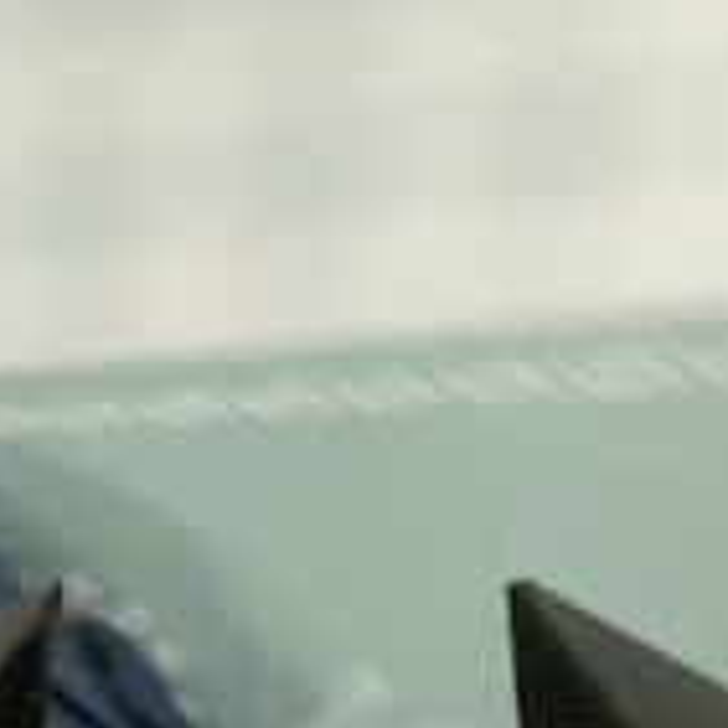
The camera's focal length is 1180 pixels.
In camera coordinates, pixel [265, 276] has a depth of 376 millimeters.
From the camera's viewpoint, the farther of pixel [715, 668] and pixel [38, 302] is pixel [38, 302].
Pixel [271, 704] lies at roughly 376 millimeters from the camera.
The distance from the camera to pixel [616, 193] is 346 millimeters.
